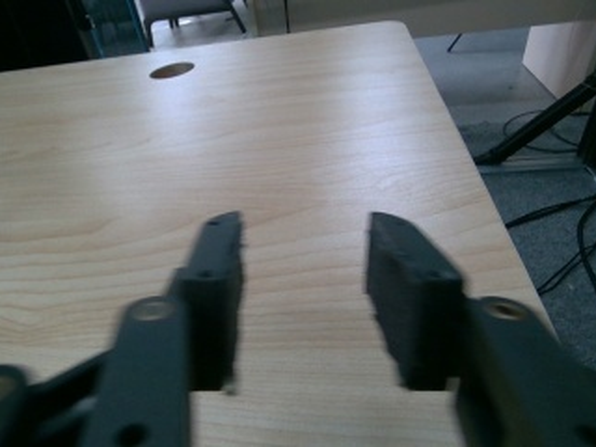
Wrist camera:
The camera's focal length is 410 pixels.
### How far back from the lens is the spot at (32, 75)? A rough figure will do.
50 cm

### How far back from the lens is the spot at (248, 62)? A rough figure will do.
42 cm

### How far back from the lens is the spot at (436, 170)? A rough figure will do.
23 cm

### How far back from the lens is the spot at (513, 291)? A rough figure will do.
16 cm

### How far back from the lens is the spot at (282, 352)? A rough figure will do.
15 cm

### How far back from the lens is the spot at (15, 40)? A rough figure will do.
128 cm

